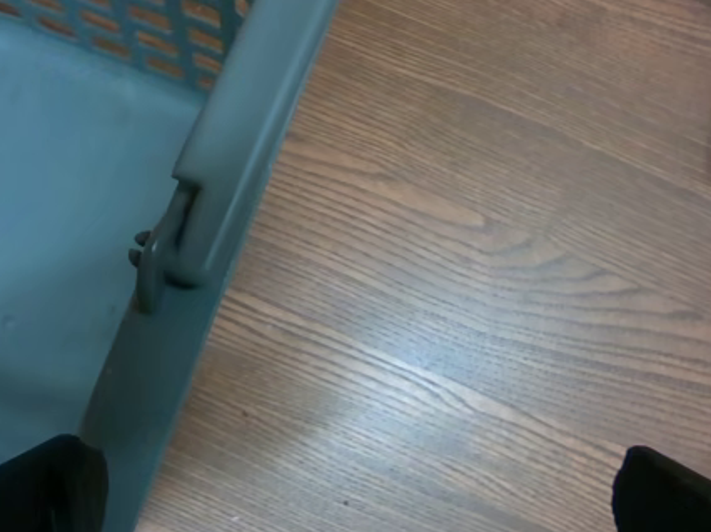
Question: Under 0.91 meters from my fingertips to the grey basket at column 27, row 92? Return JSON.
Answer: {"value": true}

